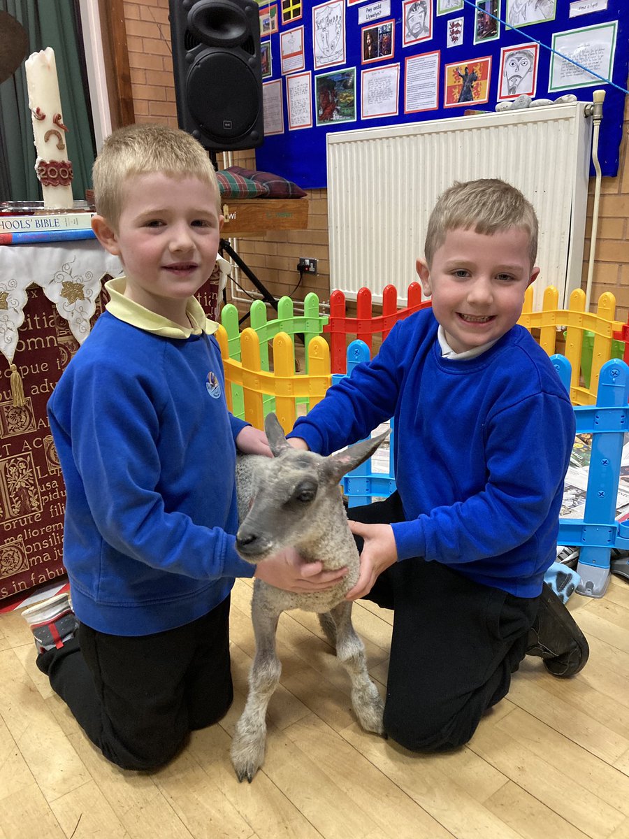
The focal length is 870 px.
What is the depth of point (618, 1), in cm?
206.3
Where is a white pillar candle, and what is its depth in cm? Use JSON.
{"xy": [49, 131], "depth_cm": 146.7}
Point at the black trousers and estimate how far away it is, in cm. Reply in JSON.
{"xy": [444, 643], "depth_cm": 120.7}
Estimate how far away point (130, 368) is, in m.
1.050
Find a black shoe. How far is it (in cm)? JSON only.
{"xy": [557, 637], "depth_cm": 128.6}
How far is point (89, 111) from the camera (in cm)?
310.3
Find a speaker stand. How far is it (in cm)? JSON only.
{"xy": [240, 261], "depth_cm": 284.9}
